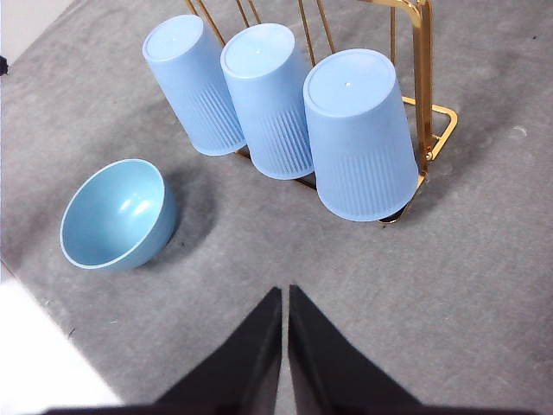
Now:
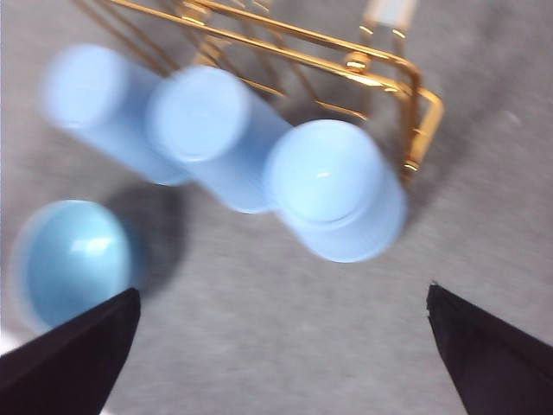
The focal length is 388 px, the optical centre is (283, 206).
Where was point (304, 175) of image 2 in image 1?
[333, 86]
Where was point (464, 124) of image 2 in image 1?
[479, 134]
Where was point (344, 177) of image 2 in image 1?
[365, 86]
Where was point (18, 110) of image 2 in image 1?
[104, 112]
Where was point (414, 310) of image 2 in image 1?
[421, 288]
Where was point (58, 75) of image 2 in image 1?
[158, 35]
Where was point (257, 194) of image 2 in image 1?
[289, 148]
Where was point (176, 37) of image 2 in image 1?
hidden
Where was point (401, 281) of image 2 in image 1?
[410, 261]
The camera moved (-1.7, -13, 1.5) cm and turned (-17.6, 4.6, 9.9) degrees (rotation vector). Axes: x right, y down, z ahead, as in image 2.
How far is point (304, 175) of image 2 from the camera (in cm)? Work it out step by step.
Same point in image 1: (333, 86)
Lens distortion: small
Without the rotation = (333, 86) rotated by (17.6, -4.6, -9.9) degrees = (271, -67)
Shift in y = -67 - 175 = -242 px
Pixels from centre = -67 - 206 = -273 px
Depth = (focal length · move down - pixels from centre · move ahead) / shift = (388 · (-13) - (-273) · 1.5) / (-242) = (-5044 - (-409.5)) / (-242) = -4634.5 / (-242) = 19.2 cm
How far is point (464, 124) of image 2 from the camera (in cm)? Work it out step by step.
Same point in image 1: (479, 134)
Lens distortion: small
Without the rotation = (479, 134) rotated by (17.6, -4.6, -9.9) degrees = (436, -30)
Shift in y = -30 - 124 = -154 px
Pixels from centre = -30 - 206 = -236 px
Depth = (focal length · move down - pixels from centre · move ahead) / shift = (388 · (-13) - (-236) · 1.5) / (-154) = (-5044 - (-354)) / (-154) = -4690 / (-154) = 30.5 cm
